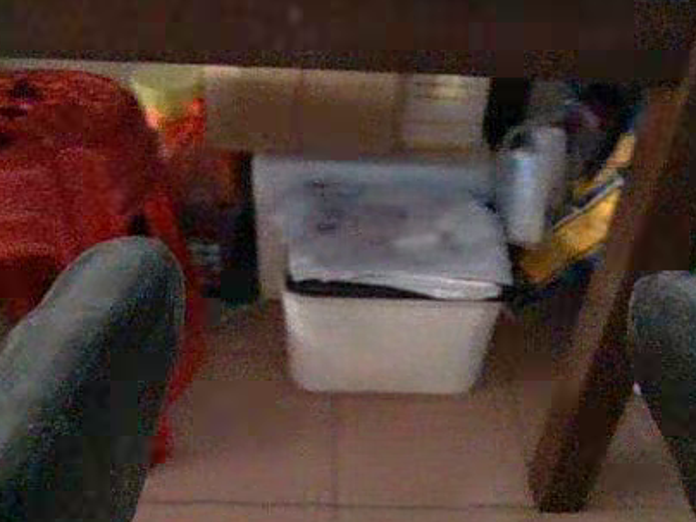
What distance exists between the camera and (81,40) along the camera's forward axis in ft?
1.738

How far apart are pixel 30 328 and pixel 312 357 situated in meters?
0.950

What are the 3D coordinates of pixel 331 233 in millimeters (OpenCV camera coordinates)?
(-21, -38, 960)

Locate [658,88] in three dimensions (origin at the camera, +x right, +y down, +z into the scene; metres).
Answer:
(0.261, -0.145, 0.576)

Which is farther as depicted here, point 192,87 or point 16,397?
point 192,87

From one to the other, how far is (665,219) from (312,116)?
1.852 ft

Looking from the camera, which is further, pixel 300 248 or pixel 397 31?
pixel 300 248

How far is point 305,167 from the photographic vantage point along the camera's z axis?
3.499 ft

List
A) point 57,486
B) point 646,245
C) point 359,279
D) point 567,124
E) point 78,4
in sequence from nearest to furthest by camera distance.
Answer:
1. point 57,486
2. point 78,4
3. point 646,245
4. point 359,279
5. point 567,124

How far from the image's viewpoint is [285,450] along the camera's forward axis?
984 mm

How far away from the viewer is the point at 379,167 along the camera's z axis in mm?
1057

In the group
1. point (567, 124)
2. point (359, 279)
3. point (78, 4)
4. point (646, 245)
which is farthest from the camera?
point (567, 124)

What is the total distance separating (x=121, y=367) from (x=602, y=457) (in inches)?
34.43

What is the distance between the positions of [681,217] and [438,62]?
0.268 metres

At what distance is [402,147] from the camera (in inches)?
42.75

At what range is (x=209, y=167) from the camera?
3.743 feet

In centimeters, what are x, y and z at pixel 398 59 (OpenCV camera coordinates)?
(4.0, -15.5, 53.5)

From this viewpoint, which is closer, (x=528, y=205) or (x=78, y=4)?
(x=78, y=4)

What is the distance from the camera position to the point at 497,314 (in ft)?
3.156

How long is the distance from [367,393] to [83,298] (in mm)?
1007

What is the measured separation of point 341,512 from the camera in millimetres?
917

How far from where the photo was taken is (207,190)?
116.5cm

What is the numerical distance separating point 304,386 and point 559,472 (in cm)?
38.7
